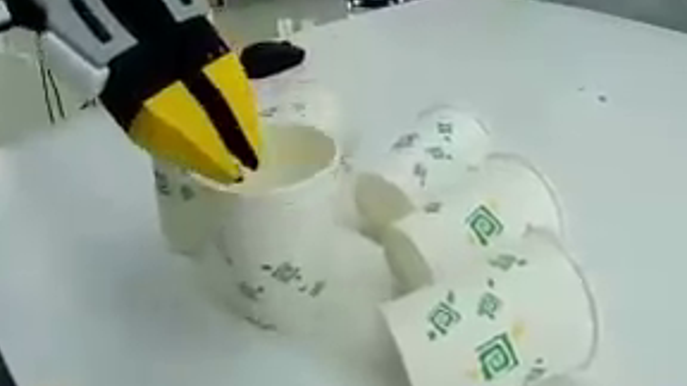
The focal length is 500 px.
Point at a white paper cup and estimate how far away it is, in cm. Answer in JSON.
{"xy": [504, 198], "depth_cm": 26.1}
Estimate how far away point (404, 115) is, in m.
0.513
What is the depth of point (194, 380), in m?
0.231
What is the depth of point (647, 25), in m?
0.956
